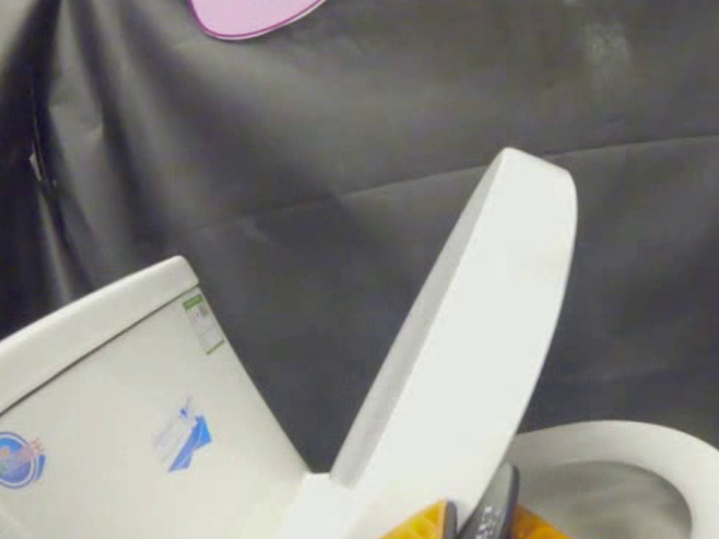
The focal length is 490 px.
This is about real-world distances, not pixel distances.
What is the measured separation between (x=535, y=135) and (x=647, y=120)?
15.3 cm

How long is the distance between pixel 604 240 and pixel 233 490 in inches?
22.34

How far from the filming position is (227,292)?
0.760 meters

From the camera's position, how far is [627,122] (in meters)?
0.541

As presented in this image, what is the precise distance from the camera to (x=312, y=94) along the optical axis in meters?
0.661

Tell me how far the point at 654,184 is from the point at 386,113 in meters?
0.377

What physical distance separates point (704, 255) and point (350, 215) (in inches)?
19.75

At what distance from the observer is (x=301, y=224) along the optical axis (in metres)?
0.703

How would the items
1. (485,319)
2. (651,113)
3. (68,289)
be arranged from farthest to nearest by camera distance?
(68,289) > (651,113) > (485,319)

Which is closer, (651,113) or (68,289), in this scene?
(651,113)

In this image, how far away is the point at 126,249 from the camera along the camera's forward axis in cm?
71.3

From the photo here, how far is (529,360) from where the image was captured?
0.127 m

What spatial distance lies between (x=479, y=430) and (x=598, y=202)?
1.820ft

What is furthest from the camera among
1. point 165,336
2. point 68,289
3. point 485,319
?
point 68,289

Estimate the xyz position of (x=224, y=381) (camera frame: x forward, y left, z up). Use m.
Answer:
(0.496, 0.149, -0.131)

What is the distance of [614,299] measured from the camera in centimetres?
60.3

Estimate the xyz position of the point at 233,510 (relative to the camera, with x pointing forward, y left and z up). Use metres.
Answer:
(0.410, 0.137, -0.259)

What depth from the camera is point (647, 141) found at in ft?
1.765

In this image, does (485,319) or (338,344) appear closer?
(485,319)

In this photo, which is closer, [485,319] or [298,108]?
[485,319]

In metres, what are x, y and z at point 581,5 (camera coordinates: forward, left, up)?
(0.521, -0.269, 0.429)

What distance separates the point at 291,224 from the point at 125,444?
44.6 centimetres

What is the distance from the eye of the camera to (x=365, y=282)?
2.285ft
